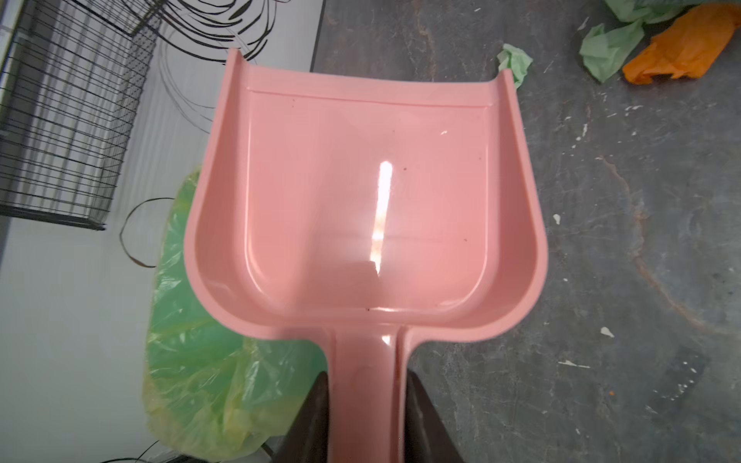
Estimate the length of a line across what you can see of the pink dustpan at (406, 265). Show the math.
Real size ≈ 13.2 cm
Edges: (184, 248), (545, 276)
Size in pixels = sqrt((545 - 184)^2 + (276 - 248)^2) = 362 px
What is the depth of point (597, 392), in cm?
25.7
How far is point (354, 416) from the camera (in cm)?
7.1
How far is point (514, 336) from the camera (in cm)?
30.4
